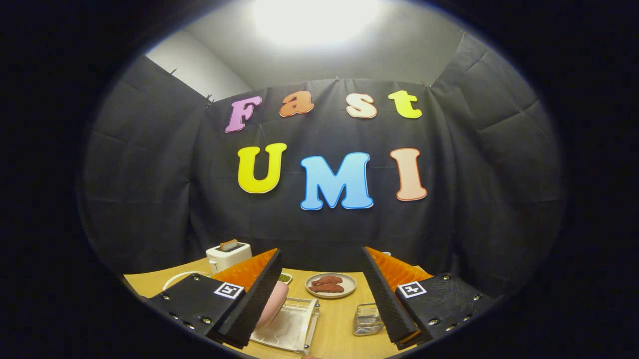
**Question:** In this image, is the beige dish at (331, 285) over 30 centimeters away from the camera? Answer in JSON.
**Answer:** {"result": true}

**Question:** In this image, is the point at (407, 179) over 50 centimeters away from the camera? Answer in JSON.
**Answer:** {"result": true}

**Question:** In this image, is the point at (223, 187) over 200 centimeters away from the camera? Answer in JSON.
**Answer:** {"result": false}

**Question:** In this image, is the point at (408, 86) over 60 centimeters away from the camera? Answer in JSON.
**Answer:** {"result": true}

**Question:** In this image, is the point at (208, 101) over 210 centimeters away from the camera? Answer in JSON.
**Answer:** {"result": false}

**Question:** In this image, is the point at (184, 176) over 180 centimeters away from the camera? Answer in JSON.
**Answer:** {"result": false}

